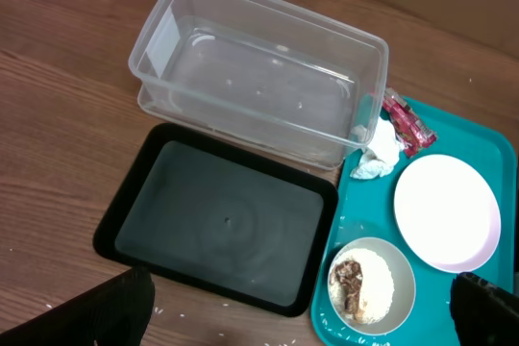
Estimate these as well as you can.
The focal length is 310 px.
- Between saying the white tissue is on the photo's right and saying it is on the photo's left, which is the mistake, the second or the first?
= the second
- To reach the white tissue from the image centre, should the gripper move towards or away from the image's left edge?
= away from
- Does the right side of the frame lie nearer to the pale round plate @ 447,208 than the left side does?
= yes
